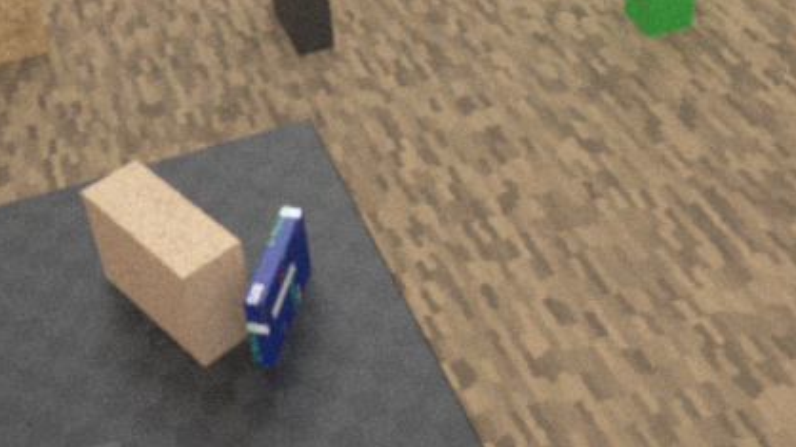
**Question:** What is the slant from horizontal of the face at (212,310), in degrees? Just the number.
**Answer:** 90

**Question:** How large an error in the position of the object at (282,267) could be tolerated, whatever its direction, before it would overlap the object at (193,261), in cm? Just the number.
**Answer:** 0.7

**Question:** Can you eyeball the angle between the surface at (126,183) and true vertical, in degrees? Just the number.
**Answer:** 90

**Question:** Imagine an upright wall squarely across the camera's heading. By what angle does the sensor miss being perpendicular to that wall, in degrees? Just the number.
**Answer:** 46

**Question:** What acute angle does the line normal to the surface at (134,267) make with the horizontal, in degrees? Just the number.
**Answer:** 0

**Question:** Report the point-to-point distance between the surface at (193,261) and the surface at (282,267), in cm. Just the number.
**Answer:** 5.3

